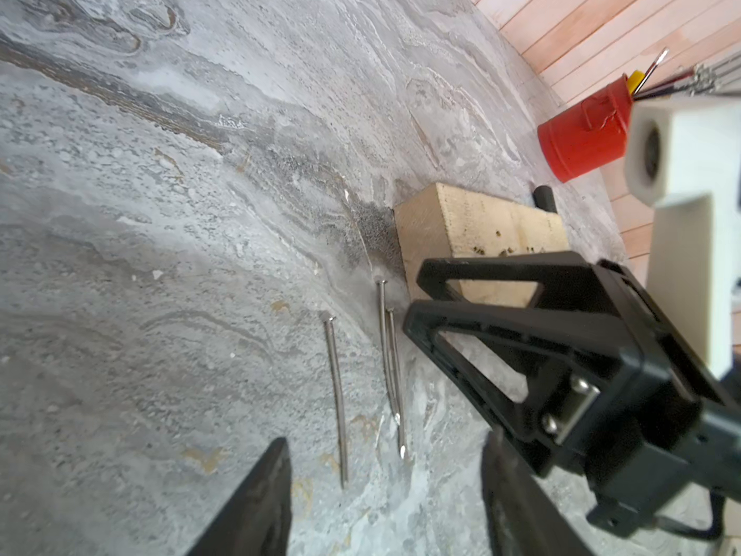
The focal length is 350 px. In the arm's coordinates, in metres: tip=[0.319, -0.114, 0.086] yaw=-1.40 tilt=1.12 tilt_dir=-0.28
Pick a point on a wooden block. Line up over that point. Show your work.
Wooden block: pixel (453, 221)
Where the gripper would land: (267, 446)
Offset right in the image ≈ 0.081 m
Offset up in the image ≈ 0.112 m
Image right, in the arm's axes = (cos(yaw), sin(yaw)) = (cos(-1.40), sin(-1.40)) = (0.170, -0.985)
Image up, in the arm's axes = (-sin(yaw), cos(yaw)) = (0.985, 0.170)
Move = offset right × image right + offset up × image up = 0.081 × (0.170, -0.985) + 0.112 × (0.985, 0.170) = (0.124, -0.061) m
Target = tip + move = (0.319, -0.114) + (0.124, -0.061) = (0.443, -0.175) m
Distance to move = √(0.124² + (-0.061)²) = 0.138 m
Lined up before the move (within 0.02 m)? 0.138 ≥ 0.02, so no
